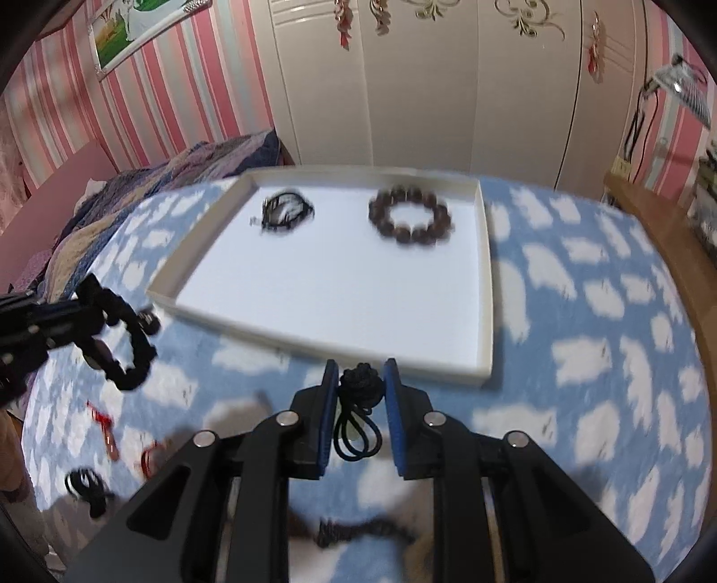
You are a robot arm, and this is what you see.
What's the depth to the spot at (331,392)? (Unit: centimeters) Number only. 9.8
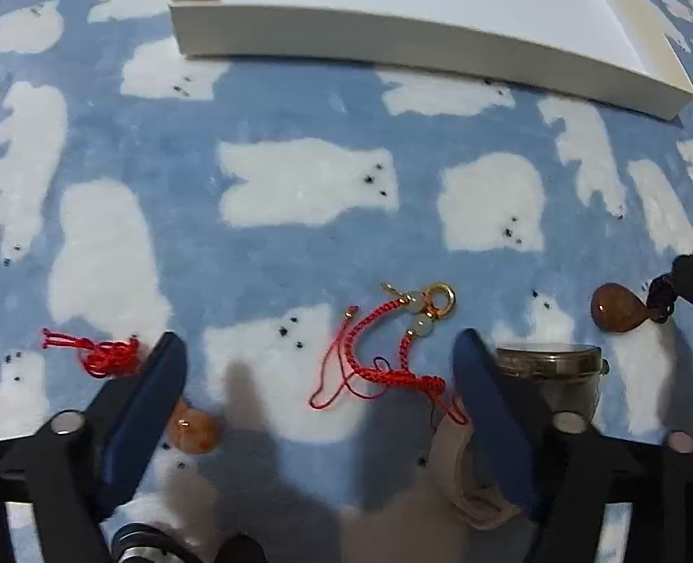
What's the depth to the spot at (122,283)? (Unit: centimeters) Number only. 15.0
